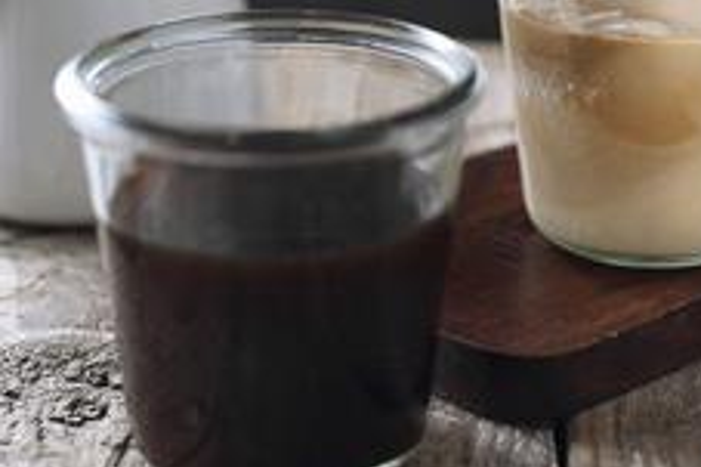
The length of the glass rim at [264, 29] is about 92 mm.
